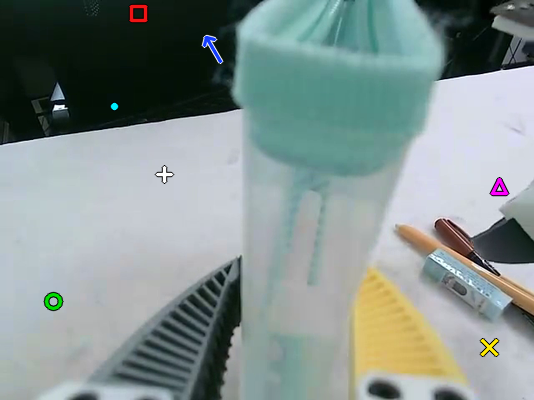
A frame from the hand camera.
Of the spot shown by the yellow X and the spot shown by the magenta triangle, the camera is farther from the spot shown by the magenta triangle.
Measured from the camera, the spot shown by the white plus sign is forty-one centimetres away.
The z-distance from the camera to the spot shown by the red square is sixty centimetres.
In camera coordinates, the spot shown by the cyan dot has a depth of seventy-two centimetres.
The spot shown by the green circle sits twenty-eight centimetres from the camera.
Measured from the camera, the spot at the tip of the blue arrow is sixty-seven centimetres away.
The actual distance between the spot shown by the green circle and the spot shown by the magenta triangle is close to forty-three centimetres.
